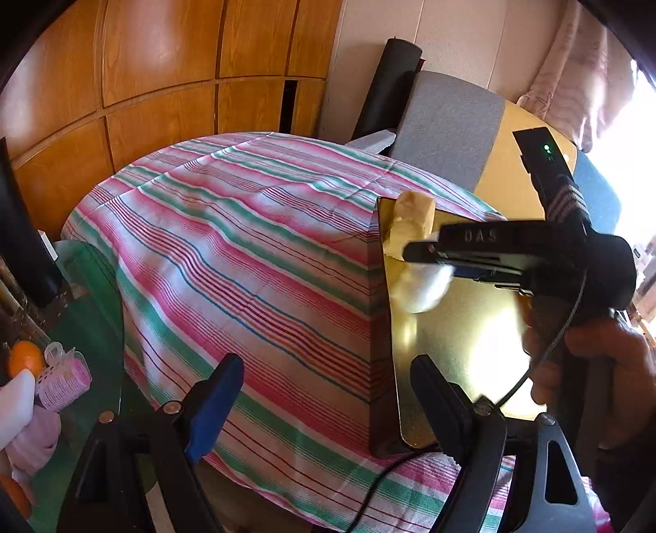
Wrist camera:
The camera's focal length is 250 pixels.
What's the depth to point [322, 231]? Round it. Around 32 cm
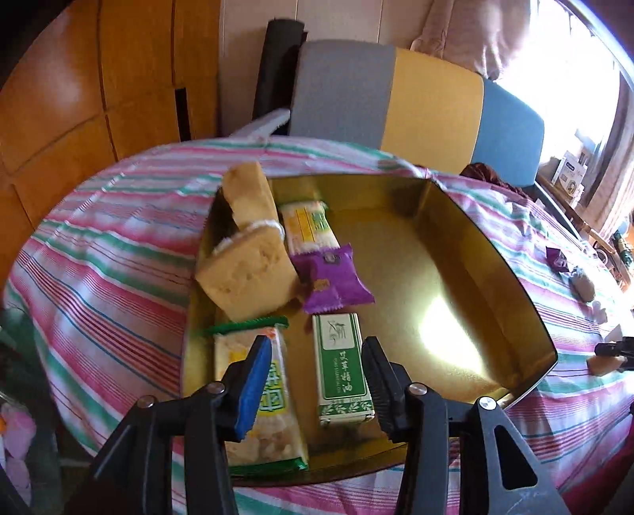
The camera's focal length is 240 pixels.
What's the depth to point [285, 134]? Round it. Around 89 cm
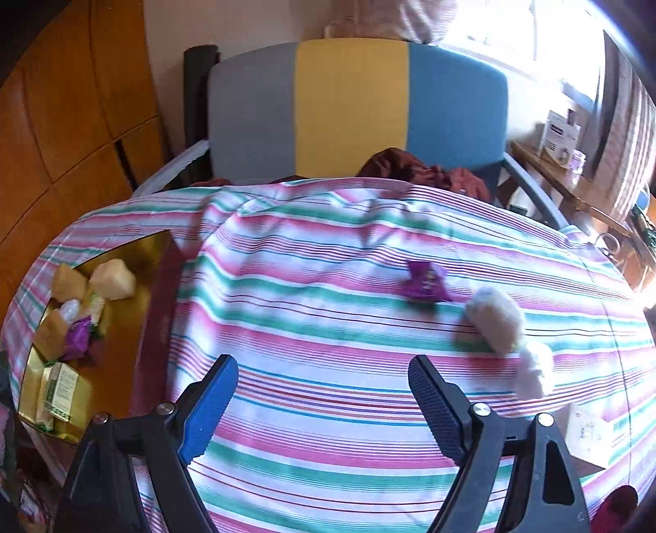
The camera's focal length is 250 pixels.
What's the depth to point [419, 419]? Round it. Around 19 cm
